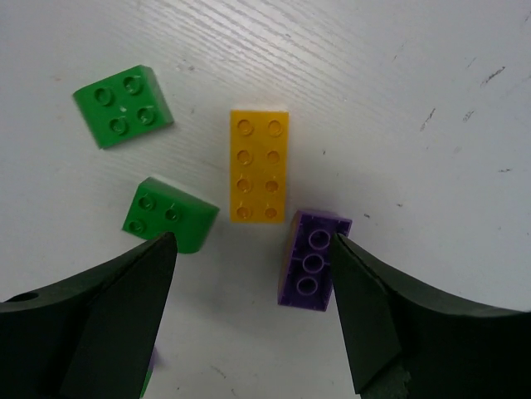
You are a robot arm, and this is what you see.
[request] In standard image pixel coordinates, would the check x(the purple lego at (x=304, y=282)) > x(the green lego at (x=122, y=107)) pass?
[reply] yes
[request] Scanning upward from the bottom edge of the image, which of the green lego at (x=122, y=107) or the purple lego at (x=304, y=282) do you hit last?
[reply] the green lego
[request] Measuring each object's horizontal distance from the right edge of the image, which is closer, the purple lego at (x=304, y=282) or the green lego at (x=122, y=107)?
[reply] the purple lego
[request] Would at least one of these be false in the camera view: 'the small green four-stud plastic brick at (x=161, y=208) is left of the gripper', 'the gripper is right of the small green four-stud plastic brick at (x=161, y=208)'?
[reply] no
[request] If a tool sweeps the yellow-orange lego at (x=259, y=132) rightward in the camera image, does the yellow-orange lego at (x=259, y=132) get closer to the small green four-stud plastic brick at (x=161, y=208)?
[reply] no
